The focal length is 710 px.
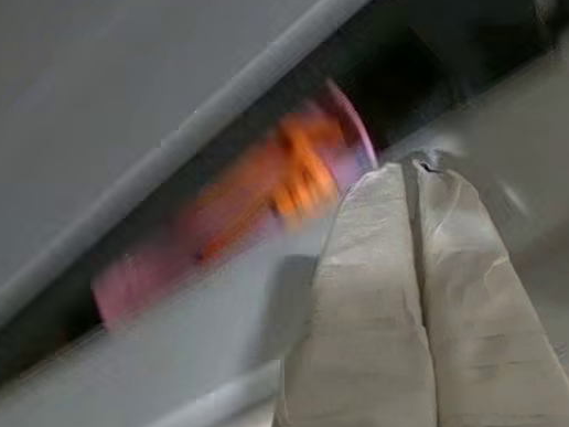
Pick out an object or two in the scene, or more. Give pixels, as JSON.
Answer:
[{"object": "lilac plate", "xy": [129, 283]}]

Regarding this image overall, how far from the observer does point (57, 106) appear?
197mm

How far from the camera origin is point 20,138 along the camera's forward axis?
20.4cm

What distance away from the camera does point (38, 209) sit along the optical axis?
196mm

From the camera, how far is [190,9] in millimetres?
174

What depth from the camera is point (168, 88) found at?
0.572 feet

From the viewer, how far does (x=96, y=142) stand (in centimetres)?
18.6
